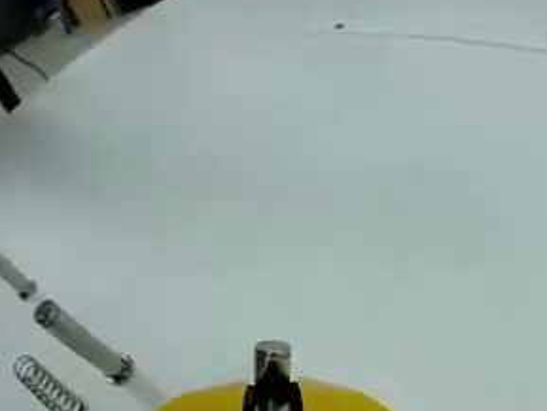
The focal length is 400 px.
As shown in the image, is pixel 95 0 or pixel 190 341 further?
pixel 95 0

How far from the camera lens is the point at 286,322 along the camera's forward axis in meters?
0.175

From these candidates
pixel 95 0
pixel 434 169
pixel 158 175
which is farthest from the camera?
pixel 95 0

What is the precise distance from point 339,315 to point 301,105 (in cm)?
18.1

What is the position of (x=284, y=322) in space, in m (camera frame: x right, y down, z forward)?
(0.005, 0.053, 0.175)

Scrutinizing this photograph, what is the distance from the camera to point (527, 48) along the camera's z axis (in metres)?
0.287

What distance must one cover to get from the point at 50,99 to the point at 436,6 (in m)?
0.547

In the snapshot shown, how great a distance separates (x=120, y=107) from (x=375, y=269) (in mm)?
340

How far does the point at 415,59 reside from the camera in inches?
12.24

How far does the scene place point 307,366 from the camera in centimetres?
15.7

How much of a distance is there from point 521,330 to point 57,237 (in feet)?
0.971

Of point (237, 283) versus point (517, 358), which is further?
point (237, 283)

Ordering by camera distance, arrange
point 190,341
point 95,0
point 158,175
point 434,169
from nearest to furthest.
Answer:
1. point 190,341
2. point 434,169
3. point 158,175
4. point 95,0

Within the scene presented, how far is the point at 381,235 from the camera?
0.195 meters

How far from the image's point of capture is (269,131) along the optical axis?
0.287 metres

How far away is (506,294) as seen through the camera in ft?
0.498

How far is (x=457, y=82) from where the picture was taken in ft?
0.894

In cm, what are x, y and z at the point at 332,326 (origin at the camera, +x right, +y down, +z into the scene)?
(2.6, 5.2, 16.7)

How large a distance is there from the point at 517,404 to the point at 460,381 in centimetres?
2.6

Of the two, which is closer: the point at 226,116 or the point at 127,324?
the point at 127,324

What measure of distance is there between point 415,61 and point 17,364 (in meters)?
0.367

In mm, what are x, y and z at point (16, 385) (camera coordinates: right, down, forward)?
(-149, 105, 181)

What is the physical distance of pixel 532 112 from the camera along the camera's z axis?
22.7 cm
